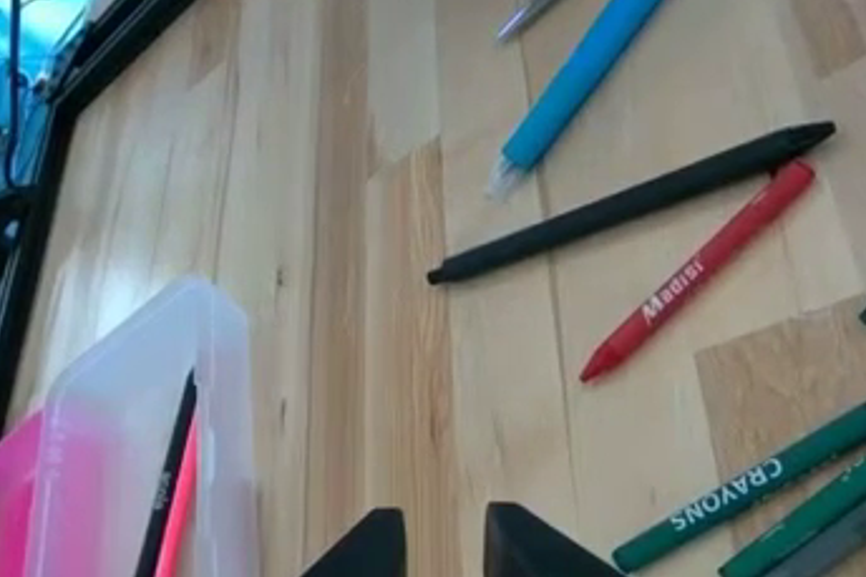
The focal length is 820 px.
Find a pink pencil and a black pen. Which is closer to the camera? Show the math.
Pink pencil: pixel (169, 568), depth: about 36.4 cm
Black pen: pixel (756, 157), depth: about 23.9 cm
Compare the depths: 23.9 < 36.4
Closer: black pen
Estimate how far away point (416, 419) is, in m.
0.305
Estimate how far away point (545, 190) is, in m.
0.301
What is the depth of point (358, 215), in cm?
37.7
